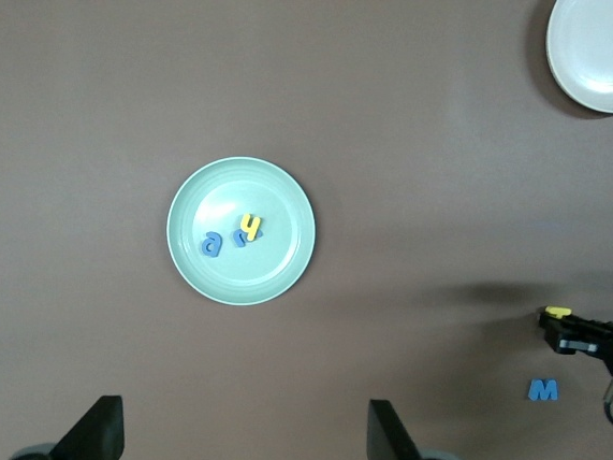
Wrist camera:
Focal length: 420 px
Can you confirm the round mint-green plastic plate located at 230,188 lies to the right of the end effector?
no
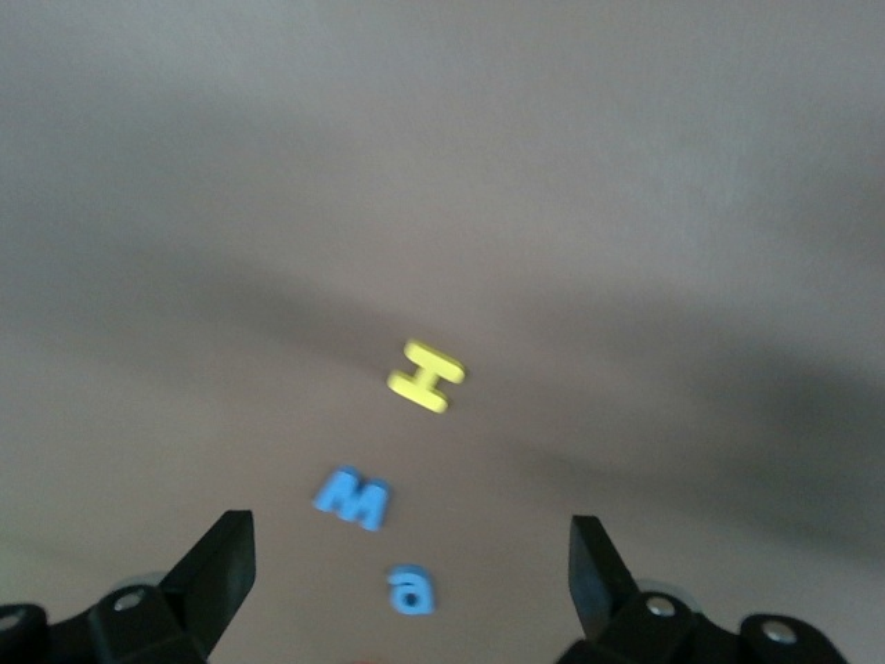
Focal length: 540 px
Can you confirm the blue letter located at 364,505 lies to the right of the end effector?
no
